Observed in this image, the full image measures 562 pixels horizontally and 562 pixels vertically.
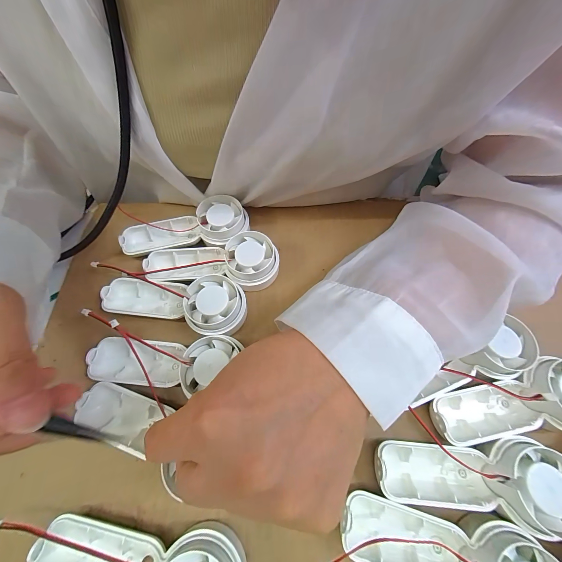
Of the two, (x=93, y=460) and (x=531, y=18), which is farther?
(x=93, y=460)

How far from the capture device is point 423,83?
133 millimetres

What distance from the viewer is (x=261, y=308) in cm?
21.0

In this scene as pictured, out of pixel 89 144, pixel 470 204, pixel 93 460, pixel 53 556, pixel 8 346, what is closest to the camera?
pixel 8 346

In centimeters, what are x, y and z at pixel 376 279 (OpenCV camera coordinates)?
(6.0, -0.1, 15.5)

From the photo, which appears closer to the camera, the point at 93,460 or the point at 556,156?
the point at 556,156

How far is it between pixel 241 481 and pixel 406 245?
0.163 meters

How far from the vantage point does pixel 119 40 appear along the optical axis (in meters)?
0.130

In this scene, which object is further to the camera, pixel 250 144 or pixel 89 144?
pixel 89 144

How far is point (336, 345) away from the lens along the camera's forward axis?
126 millimetres

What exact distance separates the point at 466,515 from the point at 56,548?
0.227m

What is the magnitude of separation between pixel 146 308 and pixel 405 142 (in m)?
0.226

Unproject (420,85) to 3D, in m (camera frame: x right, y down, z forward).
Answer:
(0.076, -0.107, 0.134)

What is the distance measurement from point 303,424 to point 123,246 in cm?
20.4

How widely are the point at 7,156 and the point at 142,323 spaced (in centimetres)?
15.6

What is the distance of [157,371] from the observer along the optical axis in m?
0.181

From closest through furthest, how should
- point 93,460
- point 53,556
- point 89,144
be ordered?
1. point 53,556
2. point 93,460
3. point 89,144

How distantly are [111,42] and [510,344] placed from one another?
304 mm

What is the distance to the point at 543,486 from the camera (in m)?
0.136

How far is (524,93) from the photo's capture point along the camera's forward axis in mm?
135

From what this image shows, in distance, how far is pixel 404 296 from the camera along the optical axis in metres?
0.138

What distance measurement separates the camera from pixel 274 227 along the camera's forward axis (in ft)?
0.812

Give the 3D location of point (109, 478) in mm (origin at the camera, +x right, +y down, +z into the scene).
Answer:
(-112, 128, 160)
